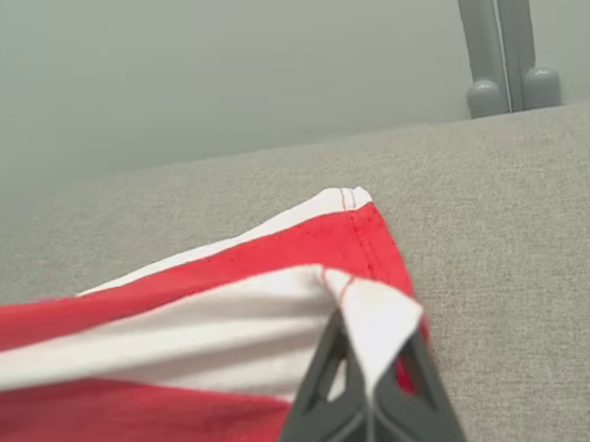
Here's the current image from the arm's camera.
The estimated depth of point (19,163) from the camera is 94.7 cm.
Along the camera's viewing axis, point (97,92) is 82.2 cm out.
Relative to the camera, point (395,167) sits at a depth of 38.5 cm.
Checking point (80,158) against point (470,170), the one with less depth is point (470,170).
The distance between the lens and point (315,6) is 67.3 cm.
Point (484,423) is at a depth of 22.4 cm.
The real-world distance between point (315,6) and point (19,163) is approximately 52.5 cm.
